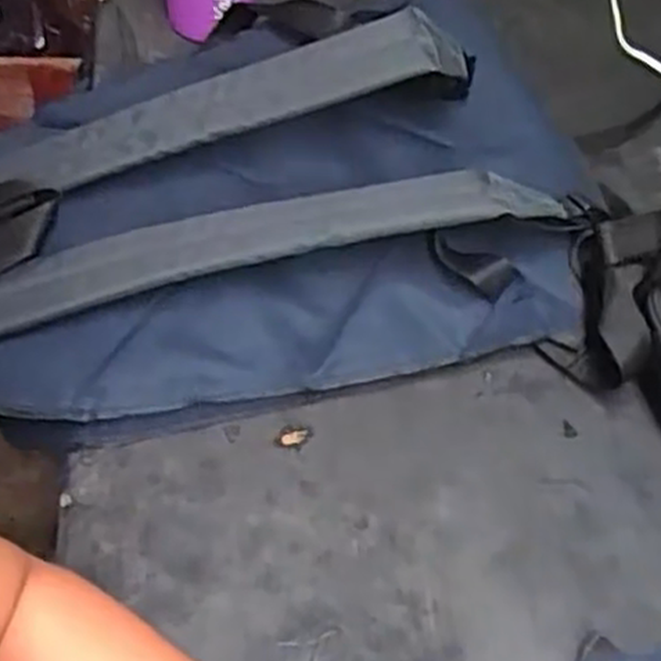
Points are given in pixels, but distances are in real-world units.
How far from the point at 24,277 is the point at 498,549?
0.33 m

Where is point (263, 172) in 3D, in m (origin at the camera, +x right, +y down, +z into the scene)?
(-0.046, -0.109, 0.629)

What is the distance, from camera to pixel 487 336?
588 millimetres

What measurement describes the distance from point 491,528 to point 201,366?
0.19 meters

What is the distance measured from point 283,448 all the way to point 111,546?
114 mm

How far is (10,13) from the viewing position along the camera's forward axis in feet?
4.14

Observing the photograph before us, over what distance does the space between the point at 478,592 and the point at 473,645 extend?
1.16 inches

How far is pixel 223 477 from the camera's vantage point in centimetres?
53.8

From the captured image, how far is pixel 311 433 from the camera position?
55.9cm

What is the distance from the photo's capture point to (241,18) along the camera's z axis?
0.75m

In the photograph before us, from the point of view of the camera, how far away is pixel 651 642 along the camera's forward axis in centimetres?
48.9

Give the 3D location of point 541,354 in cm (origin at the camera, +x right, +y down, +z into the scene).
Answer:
(13.6, 1.5, 59.3)

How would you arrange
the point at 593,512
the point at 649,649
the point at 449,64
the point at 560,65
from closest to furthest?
1. the point at 649,649
2. the point at 593,512
3. the point at 449,64
4. the point at 560,65

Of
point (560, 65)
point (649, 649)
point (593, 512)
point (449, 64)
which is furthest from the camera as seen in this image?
point (560, 65)

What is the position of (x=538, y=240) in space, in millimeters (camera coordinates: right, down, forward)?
(132, -57, 584)

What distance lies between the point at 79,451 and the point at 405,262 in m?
0.23

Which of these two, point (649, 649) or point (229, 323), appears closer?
point (649, 649)

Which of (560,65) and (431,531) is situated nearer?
(431,531)

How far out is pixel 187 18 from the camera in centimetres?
78.9

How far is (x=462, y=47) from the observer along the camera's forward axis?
664mm

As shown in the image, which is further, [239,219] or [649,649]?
[239,219]

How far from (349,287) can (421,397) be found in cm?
8.2

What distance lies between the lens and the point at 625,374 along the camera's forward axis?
56.2 cm
